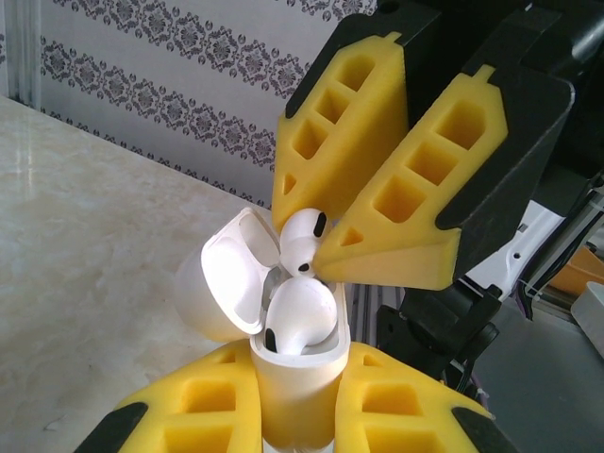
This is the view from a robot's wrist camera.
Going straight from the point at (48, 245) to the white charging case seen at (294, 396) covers 43.5 centimeters.
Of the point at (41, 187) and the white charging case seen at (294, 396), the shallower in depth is the white charging case seen at (294, 396).
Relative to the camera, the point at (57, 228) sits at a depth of 43.5 centimeters.
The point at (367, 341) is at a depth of 46.8 centimeters.
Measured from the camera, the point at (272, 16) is 58.0 centimeters away.
